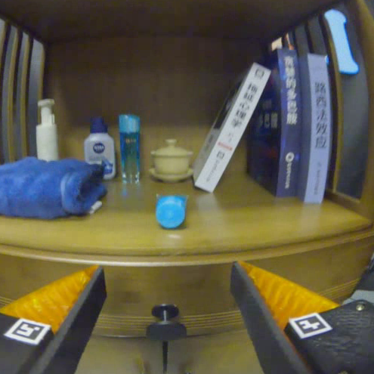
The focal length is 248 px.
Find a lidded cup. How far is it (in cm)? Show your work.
Location: (171, 160)
Opposite edges: (151, 159), (191, 161)
Span in the image = √((191 - 151)² + (161 - 159)²) = 40 px
Actual span ≈ 7.3 cm
Distance = focal length · actual span / span in the image = 248 · 7.3 / 40 = 45.3 cm
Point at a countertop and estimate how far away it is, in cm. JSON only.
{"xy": [252, 226], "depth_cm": 26.3}
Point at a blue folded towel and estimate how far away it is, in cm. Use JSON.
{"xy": [34, 187], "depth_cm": 25.5}
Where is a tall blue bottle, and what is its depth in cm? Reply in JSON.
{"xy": [129, 146], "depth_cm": 45.3}
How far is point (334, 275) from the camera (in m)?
0.217
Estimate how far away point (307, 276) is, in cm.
21.4
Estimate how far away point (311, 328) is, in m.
0.061
